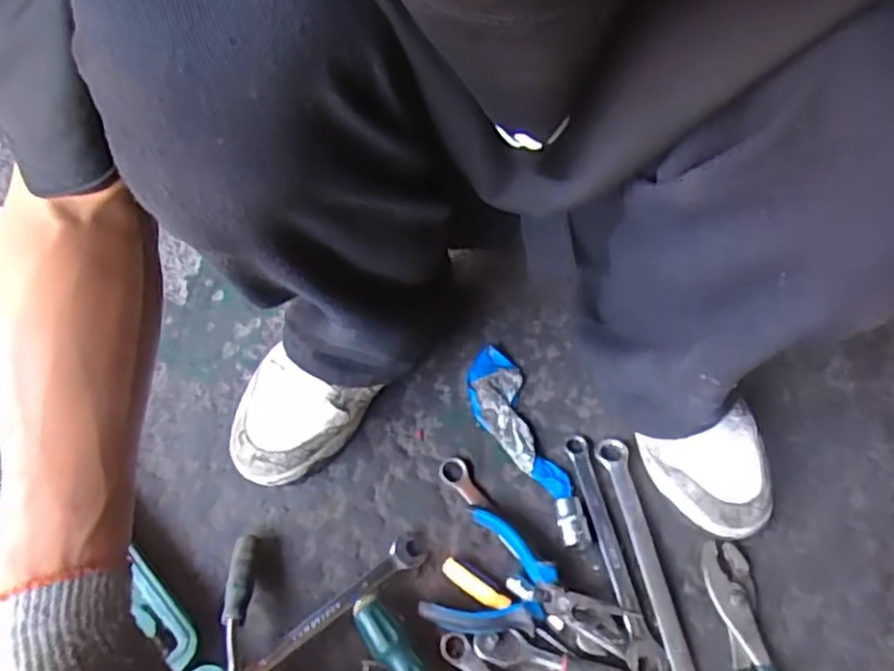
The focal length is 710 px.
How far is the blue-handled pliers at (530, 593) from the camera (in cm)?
52.7
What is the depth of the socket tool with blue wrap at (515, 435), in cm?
61.2
